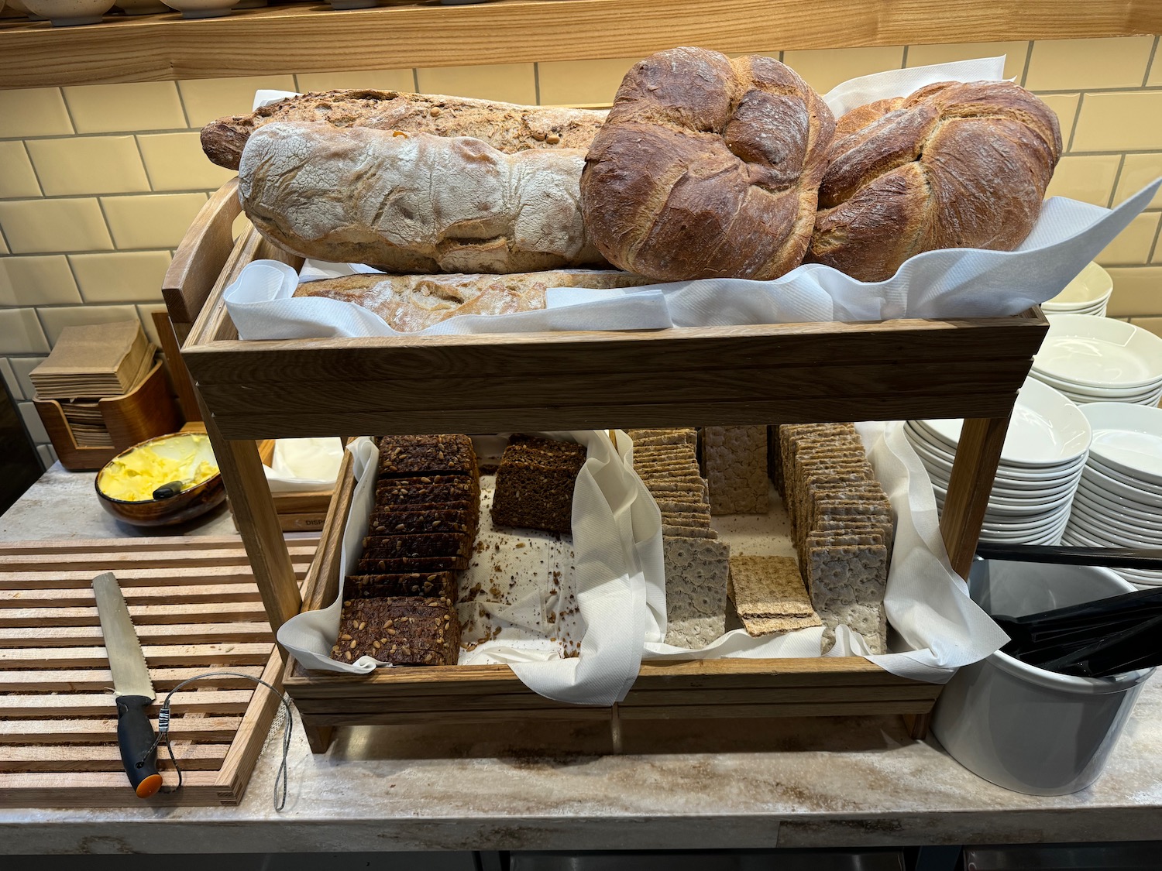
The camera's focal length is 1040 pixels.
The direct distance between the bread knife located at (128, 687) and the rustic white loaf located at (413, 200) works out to 22.6 in.
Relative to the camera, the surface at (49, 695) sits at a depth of 41.7 in.
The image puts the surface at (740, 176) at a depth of 31.4 in.
